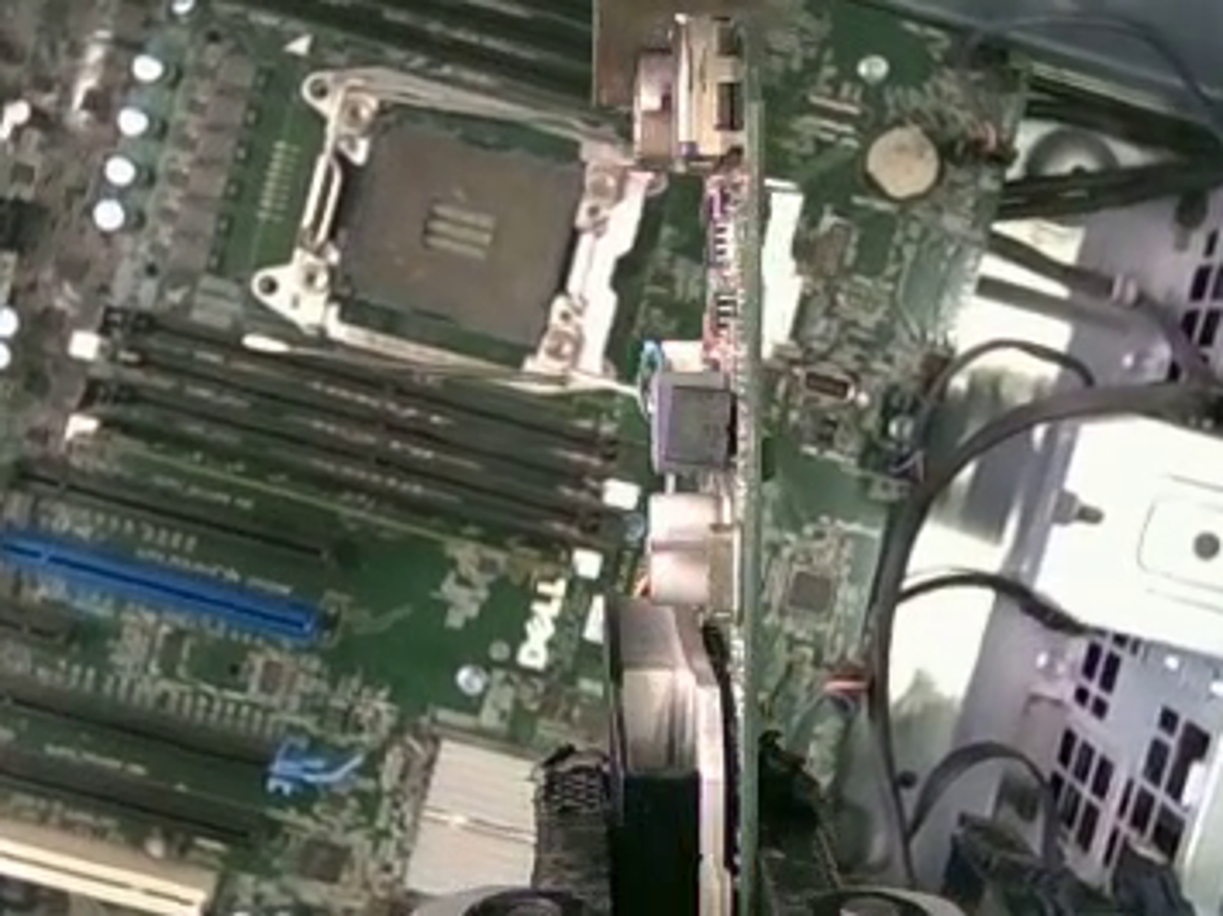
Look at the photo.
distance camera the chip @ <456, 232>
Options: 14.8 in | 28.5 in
14.8 in
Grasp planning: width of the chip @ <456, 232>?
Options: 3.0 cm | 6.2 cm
6.2 cm
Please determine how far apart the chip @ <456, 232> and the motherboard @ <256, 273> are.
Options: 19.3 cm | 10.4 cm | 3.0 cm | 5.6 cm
5.6 cm
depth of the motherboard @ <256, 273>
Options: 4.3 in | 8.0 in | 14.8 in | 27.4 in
14.8 in
